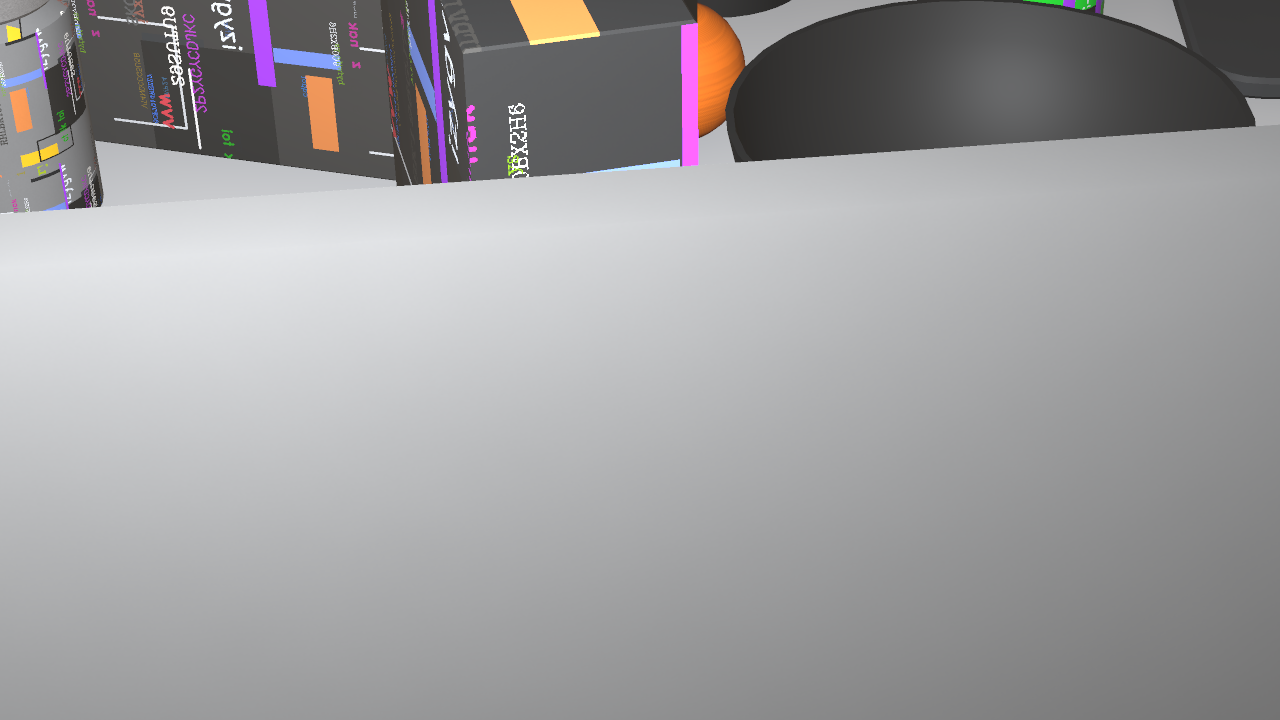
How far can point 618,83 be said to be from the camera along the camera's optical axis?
616 millimetres

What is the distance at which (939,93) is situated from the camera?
3.093 ft

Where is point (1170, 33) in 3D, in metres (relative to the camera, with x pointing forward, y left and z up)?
(1.061, -0.235, 0.145)

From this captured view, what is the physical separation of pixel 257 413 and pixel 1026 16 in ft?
1.735

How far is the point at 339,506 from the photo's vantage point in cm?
49.2

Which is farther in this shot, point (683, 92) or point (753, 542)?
point (683, 92)

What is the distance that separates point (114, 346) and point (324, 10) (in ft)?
1.589

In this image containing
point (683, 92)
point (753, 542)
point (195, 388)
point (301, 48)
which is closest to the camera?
point (195, 388)

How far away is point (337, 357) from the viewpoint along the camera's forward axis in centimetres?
47.1

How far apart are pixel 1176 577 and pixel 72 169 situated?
52.7 centimetres

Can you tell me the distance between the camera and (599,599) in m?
0.514

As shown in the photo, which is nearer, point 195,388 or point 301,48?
point 195,388

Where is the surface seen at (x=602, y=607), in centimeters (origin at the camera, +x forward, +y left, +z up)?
(51.5, 0.8, -5.3)

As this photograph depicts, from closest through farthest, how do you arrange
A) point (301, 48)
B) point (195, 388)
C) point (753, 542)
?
1. point (195, 388)
2. point (753, 542)
3. point (301, 48)

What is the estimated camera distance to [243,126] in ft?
3.188

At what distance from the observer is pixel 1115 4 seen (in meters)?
1.085

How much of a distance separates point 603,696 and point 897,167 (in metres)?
0.138

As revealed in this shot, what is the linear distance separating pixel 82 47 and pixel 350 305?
0.548 metres

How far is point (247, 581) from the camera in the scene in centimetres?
50.1

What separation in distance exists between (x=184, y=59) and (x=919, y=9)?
0.294 meters

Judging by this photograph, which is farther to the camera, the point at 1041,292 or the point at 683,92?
the point at 683,92

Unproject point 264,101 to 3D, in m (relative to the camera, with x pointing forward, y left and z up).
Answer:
(0.962, 0.151, 0.104)

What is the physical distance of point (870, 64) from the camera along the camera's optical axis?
0.935 meters
